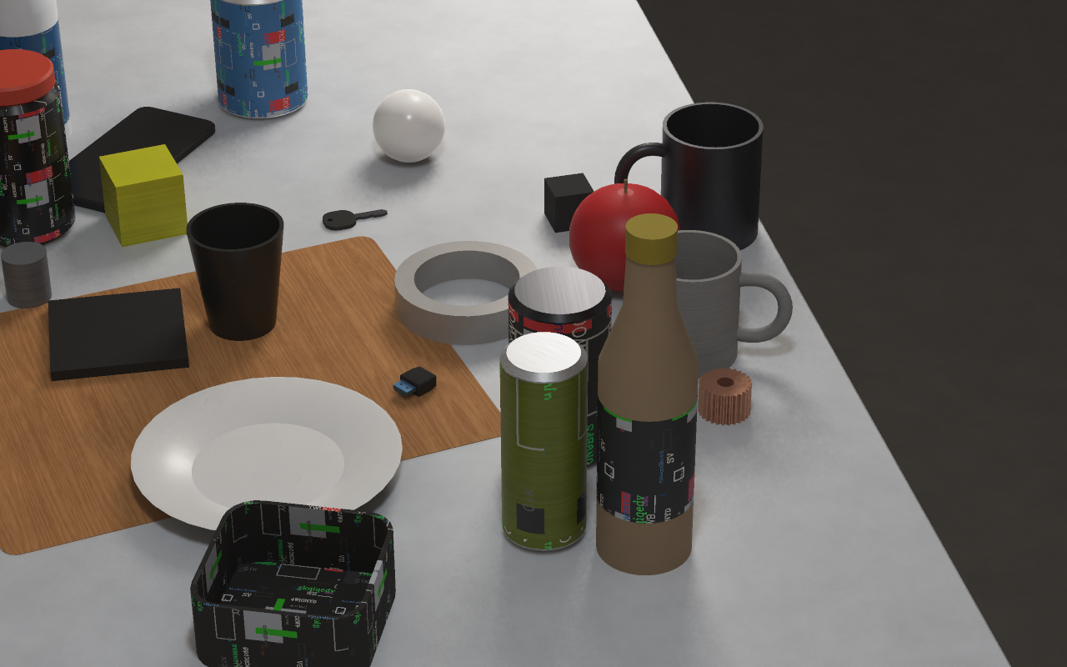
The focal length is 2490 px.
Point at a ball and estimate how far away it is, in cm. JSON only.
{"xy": [408, 126], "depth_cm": 194.4}
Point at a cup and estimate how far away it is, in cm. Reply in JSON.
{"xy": [237, 267], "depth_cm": 171.9}
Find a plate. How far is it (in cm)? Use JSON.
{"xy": [265, 448], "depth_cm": 164.3}
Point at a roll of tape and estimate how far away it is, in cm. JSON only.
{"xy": [454, 267], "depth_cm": 182.4}
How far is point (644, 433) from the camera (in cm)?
147.8
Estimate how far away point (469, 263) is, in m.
1.824
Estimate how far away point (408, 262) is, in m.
1.805
